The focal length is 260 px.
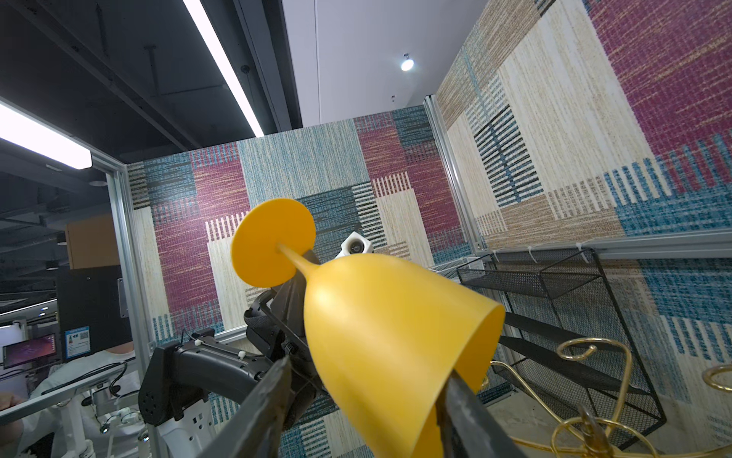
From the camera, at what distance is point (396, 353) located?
98 mm

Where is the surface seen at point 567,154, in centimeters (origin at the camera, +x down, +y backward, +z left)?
(-13.6, -52.2, -41.7)

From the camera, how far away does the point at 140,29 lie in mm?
2237

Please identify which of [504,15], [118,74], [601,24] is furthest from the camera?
[118,74]

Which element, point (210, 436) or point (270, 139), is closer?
point (210, 436)

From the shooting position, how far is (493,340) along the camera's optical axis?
0.400ft

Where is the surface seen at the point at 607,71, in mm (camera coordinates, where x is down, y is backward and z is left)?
(-236, -421, -402)

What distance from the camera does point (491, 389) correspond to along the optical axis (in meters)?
0.836

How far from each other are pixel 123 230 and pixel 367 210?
70.2 cm

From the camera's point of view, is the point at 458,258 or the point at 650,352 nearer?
the point at 650,352

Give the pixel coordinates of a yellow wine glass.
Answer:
[388, 329]

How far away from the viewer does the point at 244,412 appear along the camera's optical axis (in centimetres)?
6.7

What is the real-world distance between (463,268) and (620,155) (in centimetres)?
44.4

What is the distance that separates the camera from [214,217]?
783 mm

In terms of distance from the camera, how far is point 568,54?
466mm

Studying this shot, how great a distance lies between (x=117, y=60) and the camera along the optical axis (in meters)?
2.388

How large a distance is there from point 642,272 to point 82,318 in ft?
4.315

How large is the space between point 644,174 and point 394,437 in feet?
1.871
